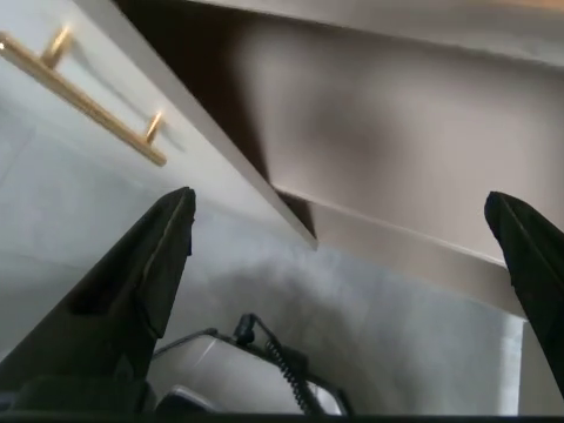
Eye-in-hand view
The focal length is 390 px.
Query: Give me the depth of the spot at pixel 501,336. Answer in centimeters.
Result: roughly 69.8 cm
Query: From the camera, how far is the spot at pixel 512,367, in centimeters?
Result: roughly 67.9 cm
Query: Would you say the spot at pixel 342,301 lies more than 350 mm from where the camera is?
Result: yes
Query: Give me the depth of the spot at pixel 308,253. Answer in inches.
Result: roughly 33.5 in
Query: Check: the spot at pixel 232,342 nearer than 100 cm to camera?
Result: yes
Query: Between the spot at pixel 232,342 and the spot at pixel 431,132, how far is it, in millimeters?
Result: roughly 432 mm
